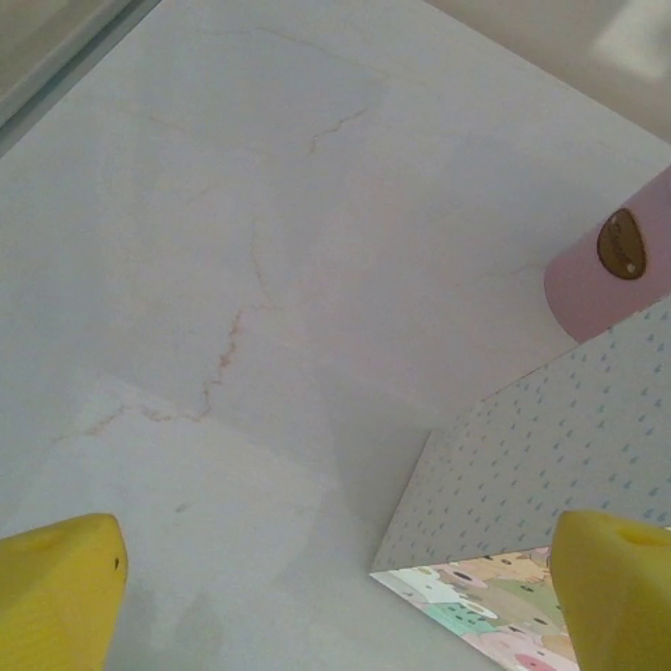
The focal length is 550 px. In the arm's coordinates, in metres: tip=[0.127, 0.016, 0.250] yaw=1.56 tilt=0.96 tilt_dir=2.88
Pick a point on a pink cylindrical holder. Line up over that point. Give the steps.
Pink cylindrical holder: at (668, 236)
Going straight down, the gripper lands at: (192, 591)
Error right in the picture ≈ 0.284 m
Error up in the picture ≈ 0.215 m
Picture right, in the arm's axes = (cos(yaw), sin(yaw)) = (cos(1.56), sin(1.56)) = (0.011, 1.000)
Picture up, in the arm's axes = (-sin(yaw), cos(yaw)) = (-1.000, 0.011)
Move = error right × picture right + error up × picture up = 0.284 × (0.011, 1.000) + 0.215 × (-1.000, 0.011) = (-0.212, 0.286) m
Goal = tip + move = (0.127, 0.016) + (-0.212, 0.286) = (-0.085, 0.302) m
Distance to move = √((-0.212)² + 0.286²) = 0.356 m
Lined up already (within 0.02 m)? 0.356 ≥ 0.02, so no
